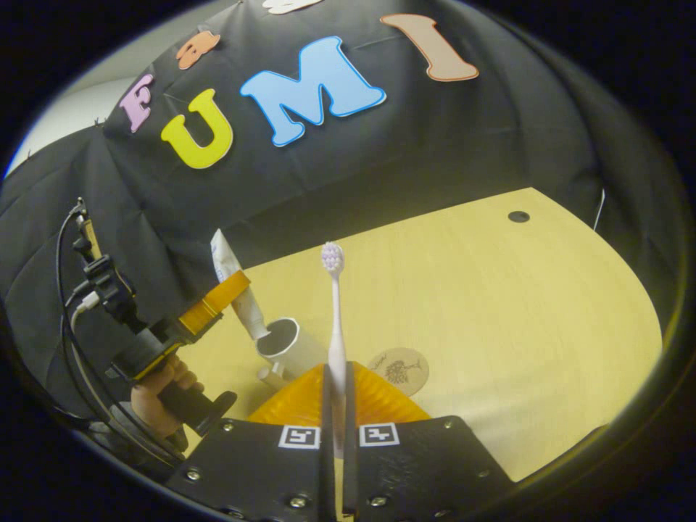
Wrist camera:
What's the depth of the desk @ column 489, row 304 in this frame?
320 millimeters

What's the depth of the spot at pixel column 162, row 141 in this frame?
587 millimeters

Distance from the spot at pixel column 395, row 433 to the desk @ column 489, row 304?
333 millimeters

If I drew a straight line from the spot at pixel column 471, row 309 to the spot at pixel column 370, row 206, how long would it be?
446 millimeters

